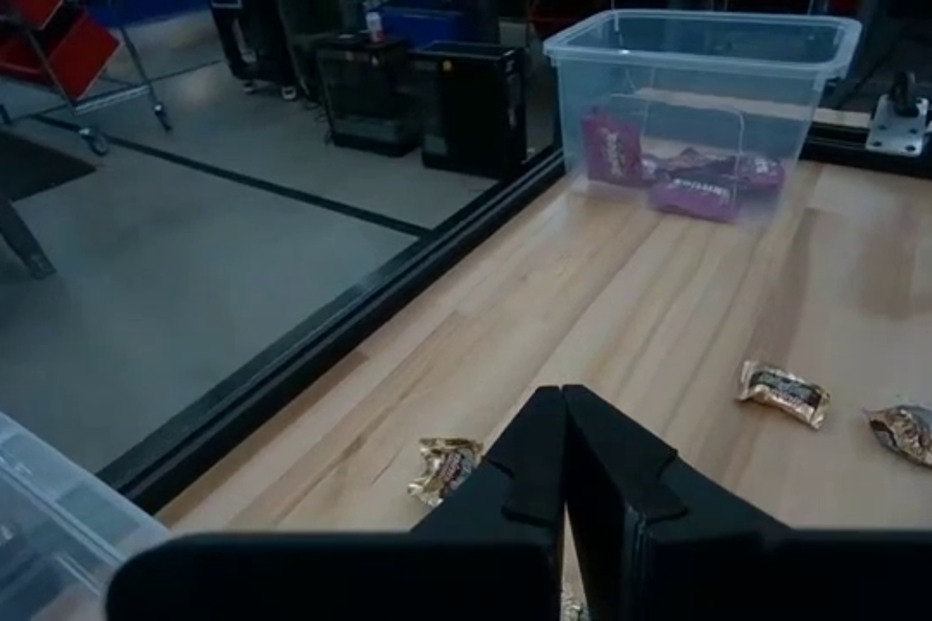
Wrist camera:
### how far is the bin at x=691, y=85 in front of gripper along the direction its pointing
40.3 centimetres

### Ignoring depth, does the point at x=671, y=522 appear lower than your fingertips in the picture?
Yes

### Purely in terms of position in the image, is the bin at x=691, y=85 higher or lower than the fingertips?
Higher

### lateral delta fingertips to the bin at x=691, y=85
Right: 14.4 centimetres

